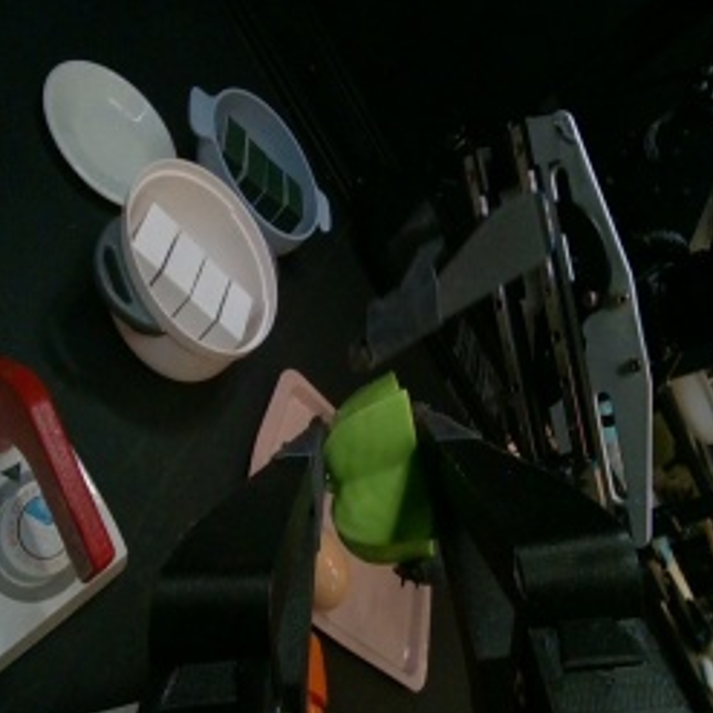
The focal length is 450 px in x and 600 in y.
- point (85, 532) distance to camera: 0.181 metres
- point (44, 333) depth from viewpoint: 0.258 metres
- point (373, 610) z-depth: 0.376 metres
